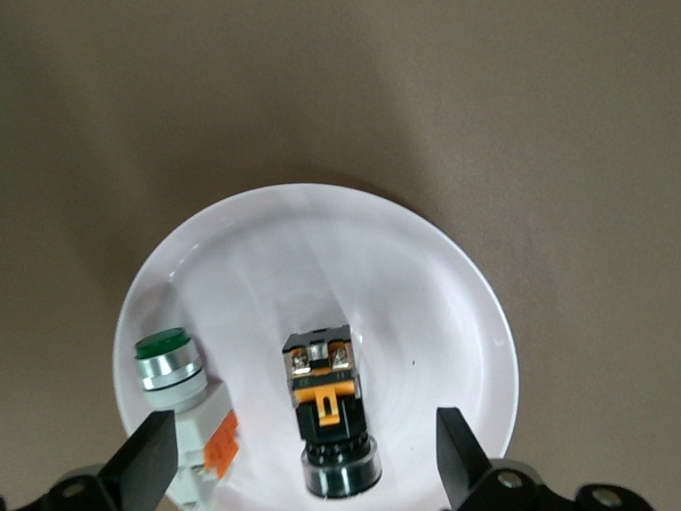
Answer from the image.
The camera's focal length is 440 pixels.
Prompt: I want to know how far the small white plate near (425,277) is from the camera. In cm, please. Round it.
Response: 20 cm

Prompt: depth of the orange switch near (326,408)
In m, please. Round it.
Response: 0.18 m

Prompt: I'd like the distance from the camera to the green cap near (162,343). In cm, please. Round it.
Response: 20 cm

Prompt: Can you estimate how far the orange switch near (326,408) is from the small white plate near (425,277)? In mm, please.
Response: 71 mm

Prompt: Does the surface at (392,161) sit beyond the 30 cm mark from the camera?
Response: no

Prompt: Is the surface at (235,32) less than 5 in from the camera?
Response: no

